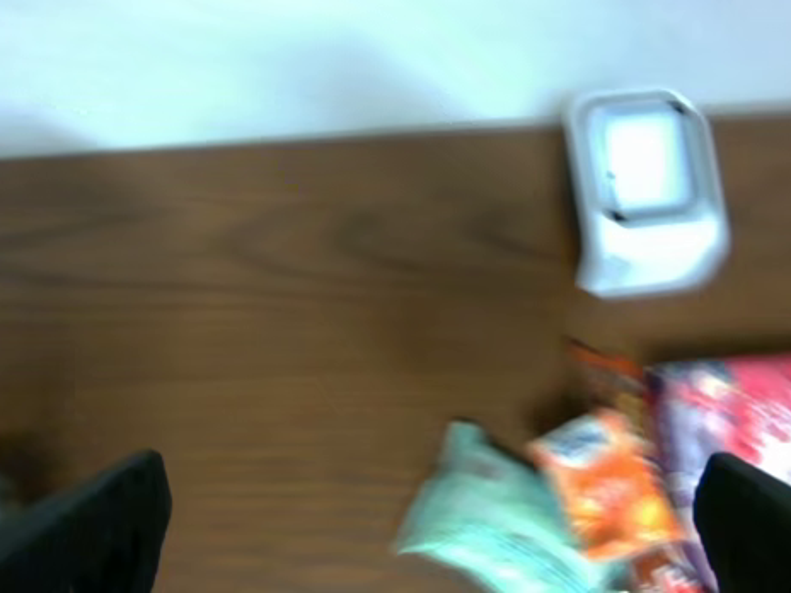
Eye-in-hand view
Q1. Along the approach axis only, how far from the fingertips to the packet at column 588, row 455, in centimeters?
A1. 16.6 centimeters.

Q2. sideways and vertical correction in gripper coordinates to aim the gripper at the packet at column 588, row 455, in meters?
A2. Right by 0.090 meters, then down by 0.149 meters.

